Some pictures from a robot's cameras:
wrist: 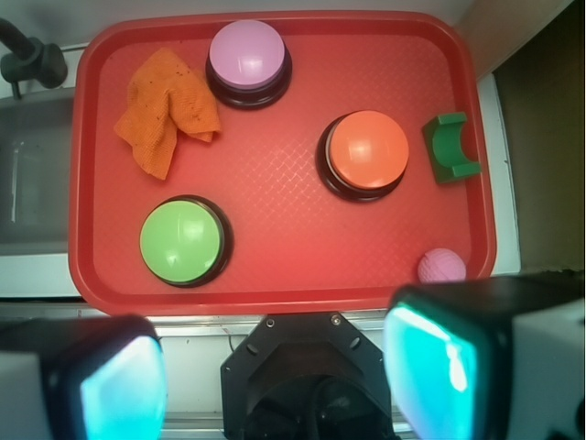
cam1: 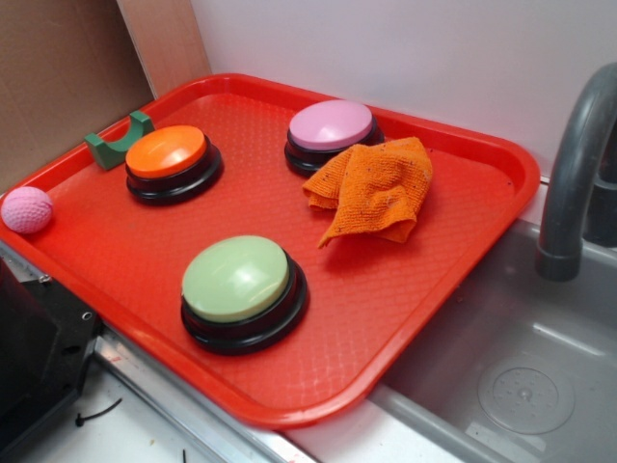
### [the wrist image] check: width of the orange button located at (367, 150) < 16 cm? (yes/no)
Yes

